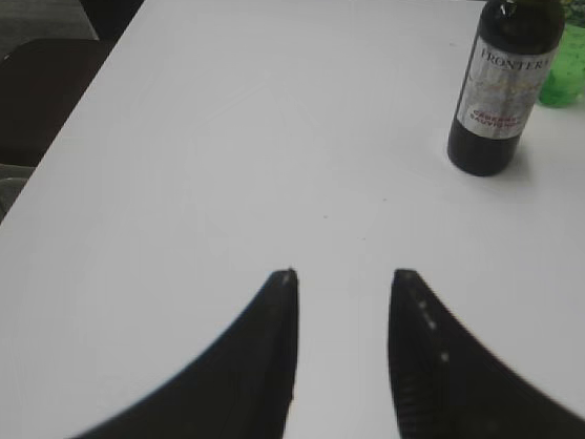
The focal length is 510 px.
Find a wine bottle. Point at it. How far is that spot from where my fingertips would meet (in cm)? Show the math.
Where the fingertips would meet: at (344, 310), depth ≈ 12.0 cm
Wine bottle: at (522, 19), depth ≈ 34.9 cm
Forward = object depth − fingertip depth = 34.9 − 12.0 = 22.9 cm
Right of the fingertips ≈ 12.4 cm
Down from the fingertips ≈ -13.5 cm
Distance = √(forward² + right² + down²) = √(22.9² + 12.4² + (-13.5)²) = 29.3 cm
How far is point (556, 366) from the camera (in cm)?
34.1
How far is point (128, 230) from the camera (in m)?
0.414
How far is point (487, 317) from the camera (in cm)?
36.5
